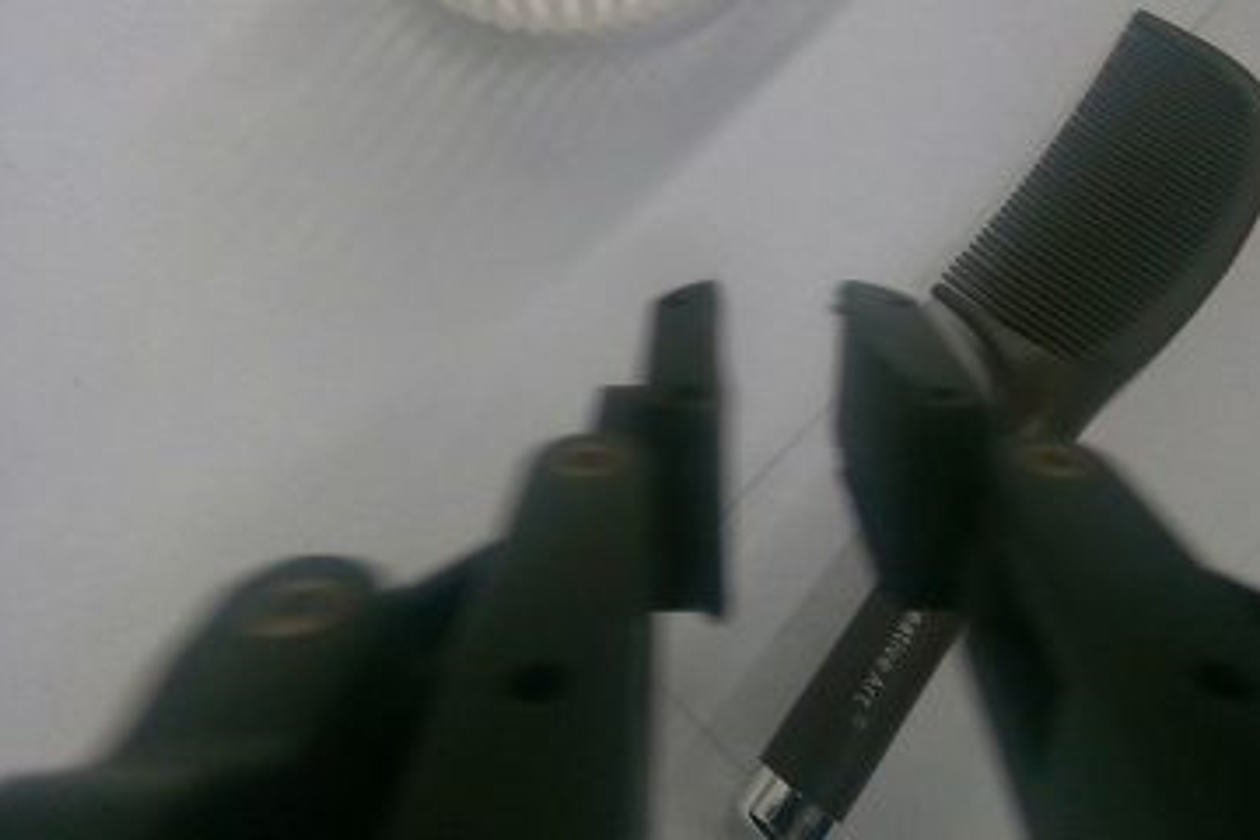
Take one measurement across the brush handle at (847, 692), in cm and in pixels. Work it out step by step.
Actual span ≈ 1.7 cm
Edge pixels: (816, 673), (897, 724)
Apparent span = √((897 − 816)² + (724 − 673)²) = 96 px
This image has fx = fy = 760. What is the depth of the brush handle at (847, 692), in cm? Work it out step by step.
Distance from the camera = focal length × actual span ÷ apparent span = 760 × 1.7 ÷ 96 = 13.5 cm
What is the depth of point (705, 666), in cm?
15.8
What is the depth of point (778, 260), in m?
0.178
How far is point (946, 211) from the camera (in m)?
0.184
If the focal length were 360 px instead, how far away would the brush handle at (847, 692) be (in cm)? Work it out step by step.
Distance from the camera = focal length × actual span ÷ apparent span = 360 × 1.7 ÷ 96 = 6.4 cm
